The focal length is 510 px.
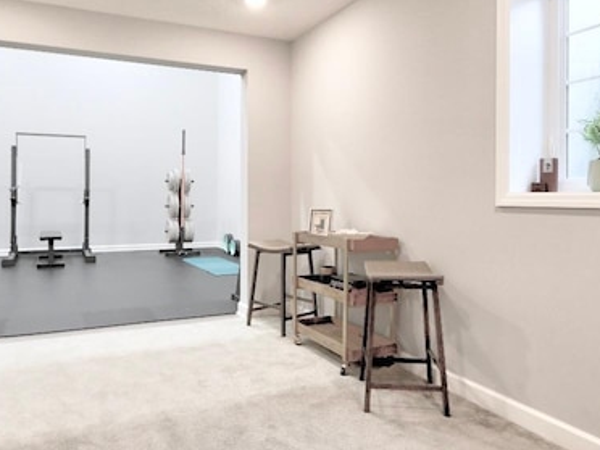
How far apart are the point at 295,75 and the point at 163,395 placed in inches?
113

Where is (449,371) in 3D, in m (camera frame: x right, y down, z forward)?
(0.81, 0.79, 2.80)

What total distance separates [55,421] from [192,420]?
2.06 feet

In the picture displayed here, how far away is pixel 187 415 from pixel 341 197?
192 cm

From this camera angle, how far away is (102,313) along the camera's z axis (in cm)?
441

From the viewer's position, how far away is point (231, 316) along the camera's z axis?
14.4 feet

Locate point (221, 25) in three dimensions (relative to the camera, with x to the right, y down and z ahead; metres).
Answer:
(-0.63, -1.62, 3.99)

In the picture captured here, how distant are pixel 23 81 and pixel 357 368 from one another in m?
7.57

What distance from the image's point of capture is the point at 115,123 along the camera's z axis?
856 cm

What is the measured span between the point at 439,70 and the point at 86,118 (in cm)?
717

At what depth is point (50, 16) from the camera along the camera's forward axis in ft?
11.7

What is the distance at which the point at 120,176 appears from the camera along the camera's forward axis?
28.3 ft

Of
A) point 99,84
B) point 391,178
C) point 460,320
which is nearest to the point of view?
point 460,320

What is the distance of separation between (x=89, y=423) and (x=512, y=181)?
226cm

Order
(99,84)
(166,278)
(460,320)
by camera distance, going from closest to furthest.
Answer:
(460,320) → (166,278) → (99,84)

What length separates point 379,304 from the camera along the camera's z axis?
9.90ft

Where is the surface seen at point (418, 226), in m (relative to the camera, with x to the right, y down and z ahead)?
(0.69, 0.00, 2.98)

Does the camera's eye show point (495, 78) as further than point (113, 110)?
No

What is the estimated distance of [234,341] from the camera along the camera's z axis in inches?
144

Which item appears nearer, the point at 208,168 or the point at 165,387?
the point at 165,387

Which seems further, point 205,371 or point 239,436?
point 205,371

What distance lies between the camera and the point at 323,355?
3.36 metres

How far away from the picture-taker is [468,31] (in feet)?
8.47
